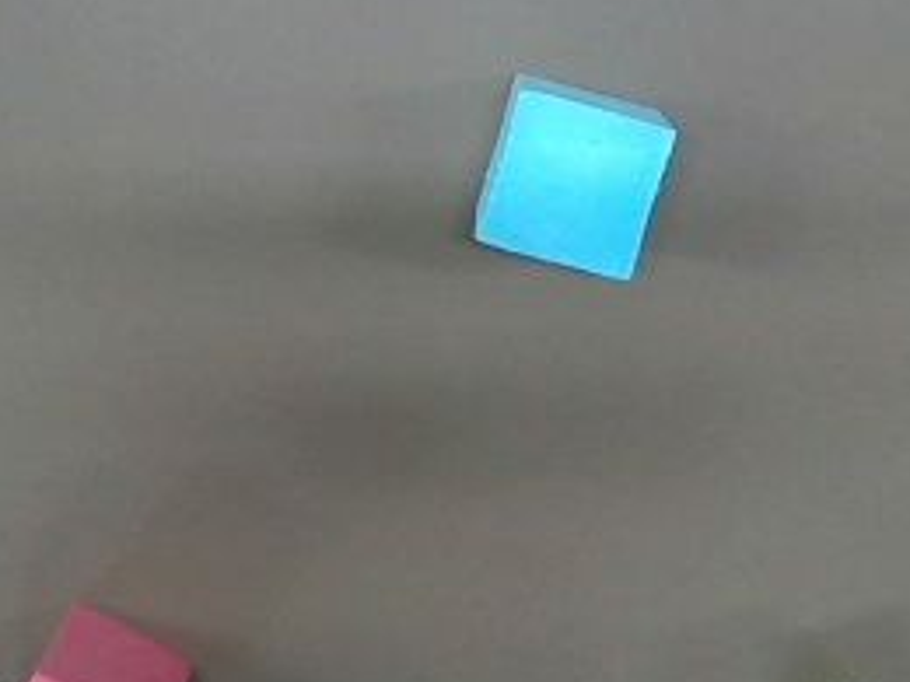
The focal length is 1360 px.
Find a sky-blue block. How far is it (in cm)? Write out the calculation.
Location: (579, 159)
Opposite edges: (552, 260), (598, 95)
Size in the image = sqrt((598 - 552)**2 + (260 - 95)**2) = 171 px
Real size ~ 6.4 cm
Distance from the camera = focal length * real size / size in the image = 1360 * 6.4 / 171 = 50.9 cm
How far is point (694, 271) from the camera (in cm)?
57.2
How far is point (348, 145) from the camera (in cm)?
55.8
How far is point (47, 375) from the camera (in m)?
0.576
